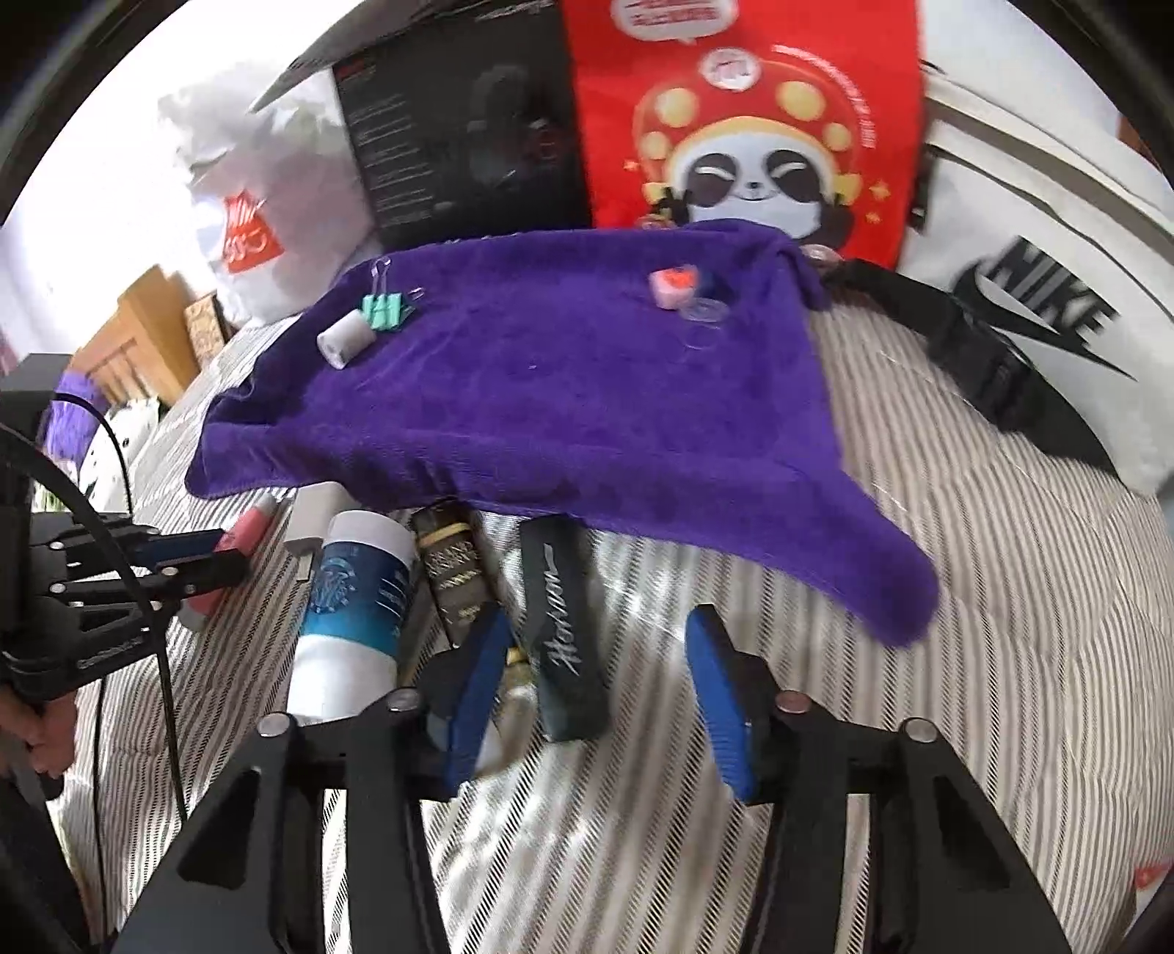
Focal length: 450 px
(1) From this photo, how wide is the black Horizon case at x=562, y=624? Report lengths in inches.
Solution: About 0.9 inches across.
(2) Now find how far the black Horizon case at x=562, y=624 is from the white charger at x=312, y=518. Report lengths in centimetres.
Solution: I get 11.1 centimetres.
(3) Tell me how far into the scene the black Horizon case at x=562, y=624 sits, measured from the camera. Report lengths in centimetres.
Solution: That's 13.7 centimetres.
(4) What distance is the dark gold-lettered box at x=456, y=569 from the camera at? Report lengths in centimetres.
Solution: About 15.4 centimetres.
